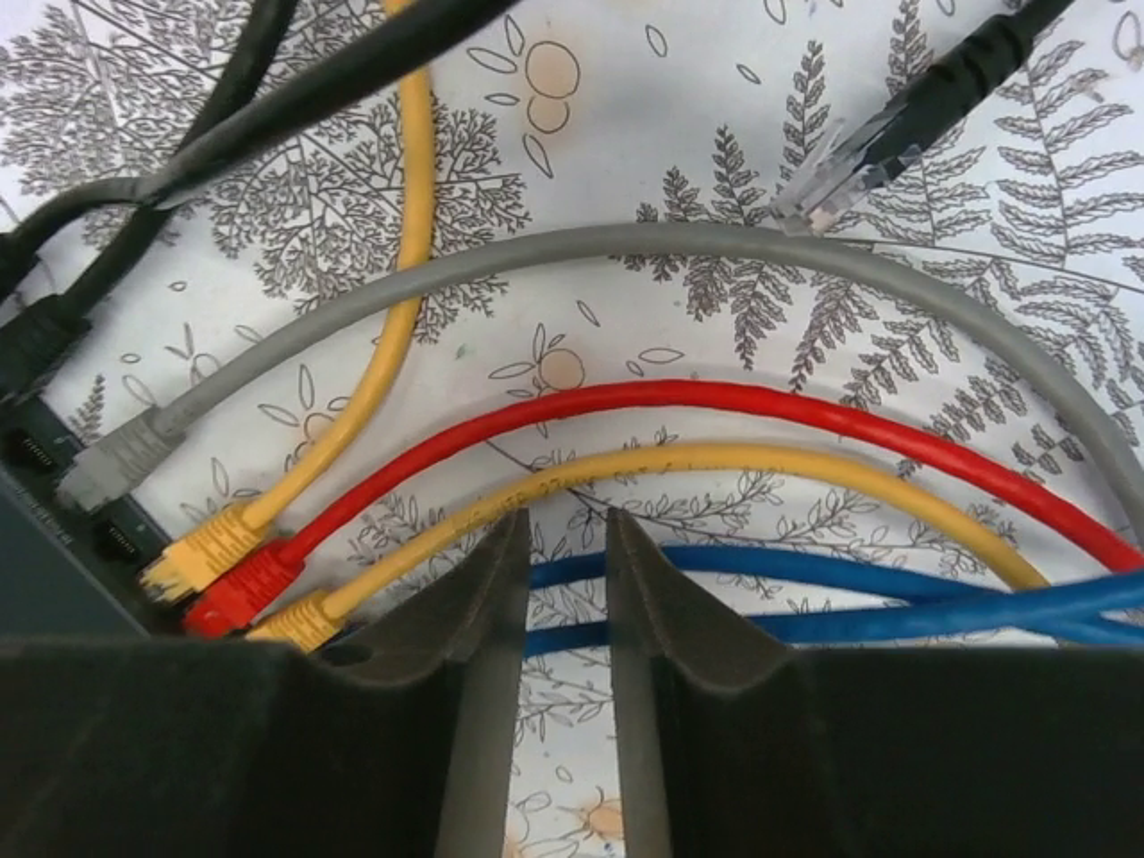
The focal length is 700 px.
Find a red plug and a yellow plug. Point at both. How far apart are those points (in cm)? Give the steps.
Red plug: pixel (256, 581), depth ≈ 17.1 cm
Yellow plug: pixel (208, 553), depth ≈ 16.7 cm
Difference in the image plane ≈ 1.2 cm
Depth difference = 17.1 − 16.7 = 0.4 cm
Distance = √(difference in the image plane² + depth difference²) = √(1.2² + 0.4²) = 1.3 cm
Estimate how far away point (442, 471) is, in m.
0.17
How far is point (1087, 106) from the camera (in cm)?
12.5
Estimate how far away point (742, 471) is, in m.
0.16
